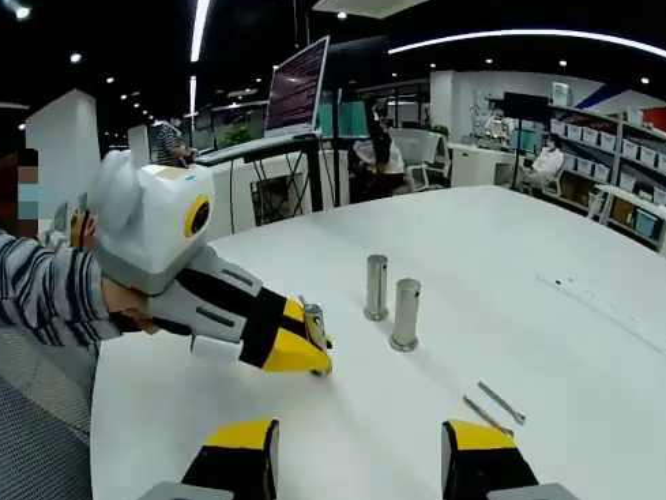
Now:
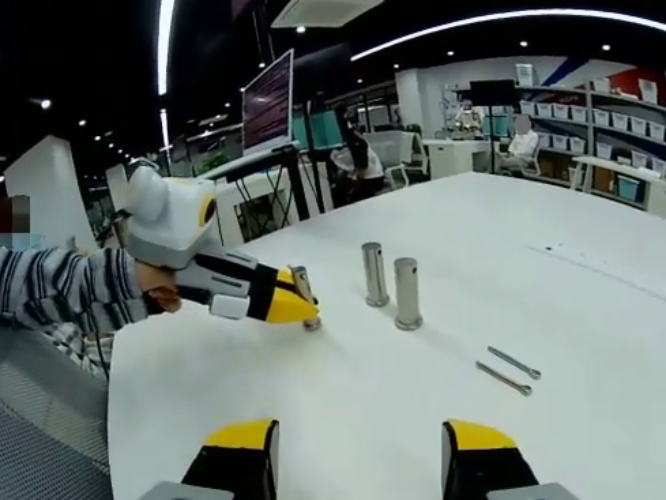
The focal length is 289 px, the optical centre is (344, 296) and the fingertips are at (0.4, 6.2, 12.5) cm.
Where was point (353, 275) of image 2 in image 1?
[354, 283]
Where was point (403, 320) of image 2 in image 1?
[398, 340]
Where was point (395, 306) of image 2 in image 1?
[393, 324]
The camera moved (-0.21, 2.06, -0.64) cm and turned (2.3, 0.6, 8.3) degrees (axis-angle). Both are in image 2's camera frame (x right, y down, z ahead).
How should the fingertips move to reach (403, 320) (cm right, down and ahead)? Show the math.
Match in image 1: (398, 340)
Lens distortion: small
Without the rotation = (398, 340) rotated by (-2.3, -0.6, -8.3) degrees = (402, 344)
Disparity in y = 344 - 320 = 24 px
Pixels from centre = 344 - 296 = 48 px
Depth = (focal length · move down - pixels from centre · move ahead) / disparity = (289 · 2.06 - 48 · (-0.64)) / 24 = (595.34 - (-30.72)) / 24 = 626.06 / 24 = 26.1 cm
Right of the camera ≈ 5.4 cm
Down from the camera ≈ 2.3 cm
From the fingertips = (right, down, depth) - fingertips = (5.4, 2.3, 26.1) - (0.4, 6.2, 12.5) = (5.0, -3.9, 13.6) cm
If I closed now, would that point be between the fingertips? no
